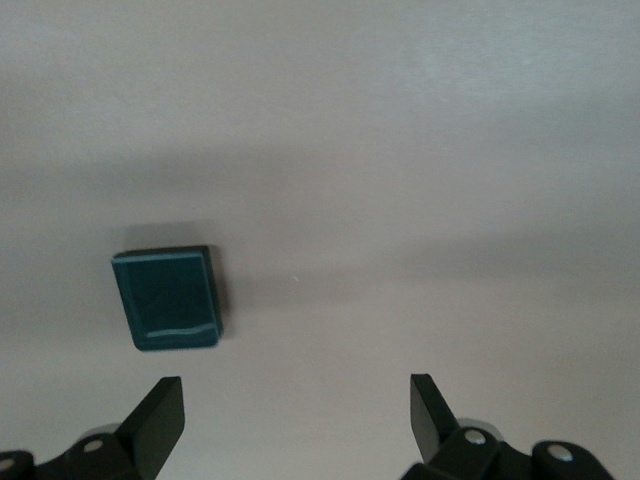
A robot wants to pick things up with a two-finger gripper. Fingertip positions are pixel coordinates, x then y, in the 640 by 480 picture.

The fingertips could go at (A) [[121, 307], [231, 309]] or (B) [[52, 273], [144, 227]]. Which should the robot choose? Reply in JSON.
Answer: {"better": "A", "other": "slips"}

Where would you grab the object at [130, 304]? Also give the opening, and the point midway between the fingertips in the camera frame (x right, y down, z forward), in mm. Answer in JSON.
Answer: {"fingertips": [[119, 301], [229, 294]], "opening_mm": 90, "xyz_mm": [-118, 45, 308]}

